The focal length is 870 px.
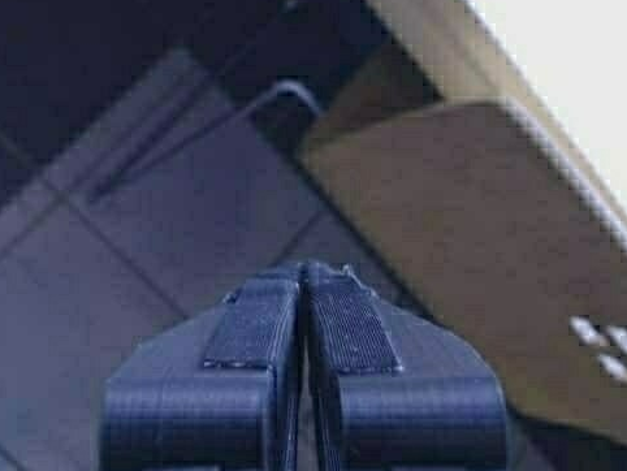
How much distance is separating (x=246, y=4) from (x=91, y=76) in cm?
25.5

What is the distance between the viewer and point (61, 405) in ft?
3.70

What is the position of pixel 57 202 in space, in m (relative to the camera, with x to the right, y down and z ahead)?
(-0.336, -0.044, 1.139)

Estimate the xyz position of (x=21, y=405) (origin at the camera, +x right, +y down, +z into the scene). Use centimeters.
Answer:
(-37.5, 21.8, 110.6)

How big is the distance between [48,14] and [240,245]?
0.40m

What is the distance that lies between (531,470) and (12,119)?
1.03m

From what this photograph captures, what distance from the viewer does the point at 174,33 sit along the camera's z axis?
48.31 inches

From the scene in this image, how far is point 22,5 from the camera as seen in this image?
3.711ft

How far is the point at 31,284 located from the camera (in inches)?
44.07

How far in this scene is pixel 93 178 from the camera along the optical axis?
116.3 cm

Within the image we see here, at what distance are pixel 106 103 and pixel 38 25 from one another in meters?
0.13

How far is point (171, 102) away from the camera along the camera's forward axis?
1217mm

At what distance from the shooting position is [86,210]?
1.16 meters

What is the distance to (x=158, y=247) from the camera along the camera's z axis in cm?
120.0

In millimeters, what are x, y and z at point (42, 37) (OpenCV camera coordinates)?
(-356, -261, 1141)

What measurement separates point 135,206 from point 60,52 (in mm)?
225

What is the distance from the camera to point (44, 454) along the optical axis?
111.6cm

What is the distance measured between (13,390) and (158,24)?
1.755 feet
